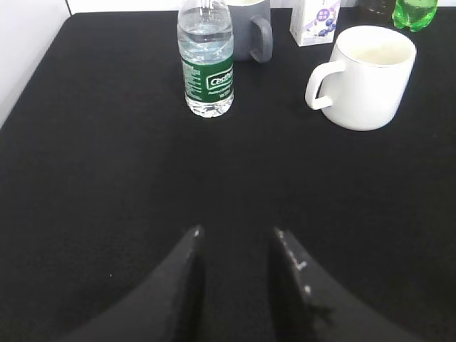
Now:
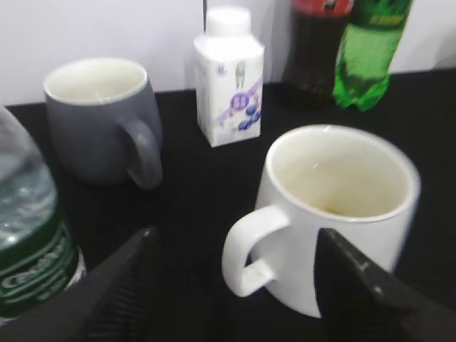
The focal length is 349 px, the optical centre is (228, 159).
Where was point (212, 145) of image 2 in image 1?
[299, 45]
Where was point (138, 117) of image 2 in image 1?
[261, 18]
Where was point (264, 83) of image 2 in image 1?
[341, 6]
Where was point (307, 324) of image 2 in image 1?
[345, 130]
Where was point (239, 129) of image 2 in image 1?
[319, 35]
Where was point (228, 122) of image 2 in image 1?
[312, 29]
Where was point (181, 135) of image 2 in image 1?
[278, 38]
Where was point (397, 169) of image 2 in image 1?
[409, 49]
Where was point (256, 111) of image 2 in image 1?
[333, 23]
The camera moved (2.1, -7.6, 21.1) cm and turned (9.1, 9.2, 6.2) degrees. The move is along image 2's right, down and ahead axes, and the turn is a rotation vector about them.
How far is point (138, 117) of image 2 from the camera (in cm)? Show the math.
Match in image 1: (261, 18)
Lens distortion: small
Corrected for the turn = (261, 18) rotated by (-9.1, -9.2, -6.2) degrees = (193, 79)
Shift in x = 193 - 138 = 55 px
Pixels from centre = 193 - 228 = -35 px
Depth = (focal length * move right - pixels from centre * move ahead) / shift = (349 * 2.1 - (-35) * 21.1) / 55 = (732.9 - (-738.5)) / 55 = 1471.4 / 55 = 26.8 cm
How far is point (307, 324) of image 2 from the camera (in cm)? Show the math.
Match in image 1: (345, 130)
Lens distortion: small
Corrected for the turn = (345, 130) rotated by (-9.1, -9.2, -6.2) degrees = (284, 177)
Shift in y = 177 - 324 = -147 px
Pixels from centre = 177 - 159 = 18 px
Depth = (focal length * move down - pixels from centre * move ahead) / shift = (349 * (-7.6) - 18 * 21.1) / (-147) = (-2652.4 - 379.8) / (-147) = -3032.2 / (-147) = 20.6 cm
